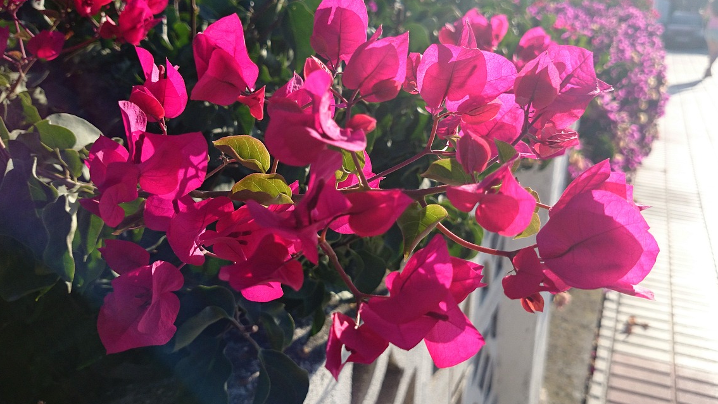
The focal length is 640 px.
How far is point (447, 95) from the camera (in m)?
0.29
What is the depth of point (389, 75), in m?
0.28
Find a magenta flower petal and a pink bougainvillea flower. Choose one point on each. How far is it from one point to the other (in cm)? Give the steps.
Magenta flower petal: at (140, 308), depth ≈ 27.0 cm
Pink bougainvillea flower: at (597, 235), depth ≈ 25.5 cm
Offset in the image plane ≈ 19.0 cm
Depth offset = 27.0 - 25.5 = 1.5 cm
Total distance = sqrt(offset in the image plane^2 + depth offset^2) = sqrt(19.0^2 + 1.5^2) = 19.1 cm
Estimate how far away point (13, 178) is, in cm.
32.5
